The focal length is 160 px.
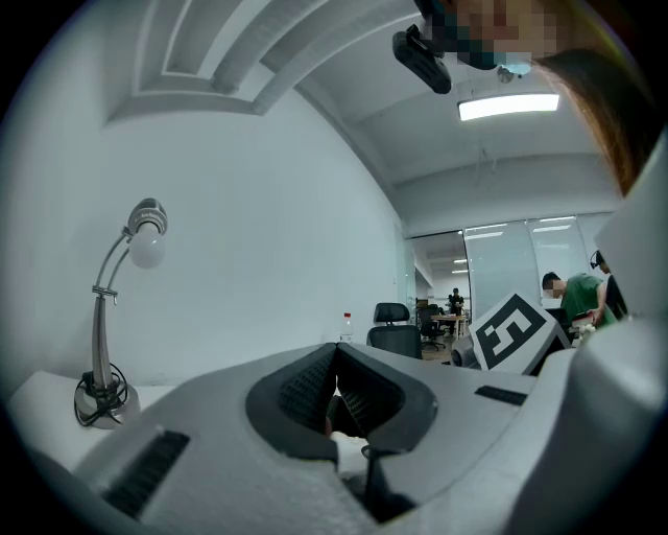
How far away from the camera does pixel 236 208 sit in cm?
48.1

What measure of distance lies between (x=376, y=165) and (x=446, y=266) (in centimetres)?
354.2

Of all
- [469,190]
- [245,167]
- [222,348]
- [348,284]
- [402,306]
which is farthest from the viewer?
[469,190]

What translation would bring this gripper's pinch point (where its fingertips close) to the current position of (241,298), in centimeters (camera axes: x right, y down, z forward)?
(-32.0, 5.3, 36.6)

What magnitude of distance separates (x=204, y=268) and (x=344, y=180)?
1.068m

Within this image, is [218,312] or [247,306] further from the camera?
[247,306]

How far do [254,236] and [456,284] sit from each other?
195.62 inches

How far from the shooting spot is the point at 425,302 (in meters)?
4.072

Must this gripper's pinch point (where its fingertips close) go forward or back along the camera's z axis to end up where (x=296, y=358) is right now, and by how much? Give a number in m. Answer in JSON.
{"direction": "back", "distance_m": 0.030}

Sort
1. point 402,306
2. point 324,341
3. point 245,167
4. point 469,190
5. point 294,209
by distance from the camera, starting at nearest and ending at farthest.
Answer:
point 245,167 → point 294,209 → point 324,341 → point 402,306 → point 469,190

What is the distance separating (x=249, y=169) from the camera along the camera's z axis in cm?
52.1

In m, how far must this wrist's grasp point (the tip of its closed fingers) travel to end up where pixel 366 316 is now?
1.123

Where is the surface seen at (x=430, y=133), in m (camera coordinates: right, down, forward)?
(1.402, -1.963, 1.689)

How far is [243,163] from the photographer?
1.637ft

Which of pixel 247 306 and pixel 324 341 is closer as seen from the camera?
pixel 247 306

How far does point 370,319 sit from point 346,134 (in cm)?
201.3

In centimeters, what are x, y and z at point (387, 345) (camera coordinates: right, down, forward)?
(41.6, 62.4, 113.8)

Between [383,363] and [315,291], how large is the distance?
0.697 metres

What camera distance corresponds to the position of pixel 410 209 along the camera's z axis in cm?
262.1

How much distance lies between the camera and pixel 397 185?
2.828 metres

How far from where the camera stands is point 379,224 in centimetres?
155.5

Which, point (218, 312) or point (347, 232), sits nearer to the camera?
point (218, 312)

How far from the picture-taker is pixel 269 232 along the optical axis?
58.5 centimetres

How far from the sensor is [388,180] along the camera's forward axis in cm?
259.9

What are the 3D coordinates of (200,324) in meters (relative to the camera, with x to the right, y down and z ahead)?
(-0.392, 0.170, 0.363)

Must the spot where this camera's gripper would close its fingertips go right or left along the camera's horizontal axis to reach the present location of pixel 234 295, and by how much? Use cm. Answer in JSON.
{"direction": "left", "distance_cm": 33.5}

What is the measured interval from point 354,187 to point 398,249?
46.42 inches
